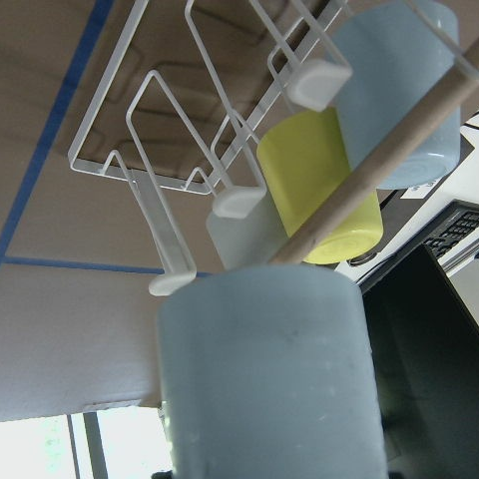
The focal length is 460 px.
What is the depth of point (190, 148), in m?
0.396
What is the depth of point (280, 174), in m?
0.292
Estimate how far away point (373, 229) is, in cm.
27.5
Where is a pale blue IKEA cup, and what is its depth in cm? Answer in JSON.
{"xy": [268, 384], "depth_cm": 10.8}
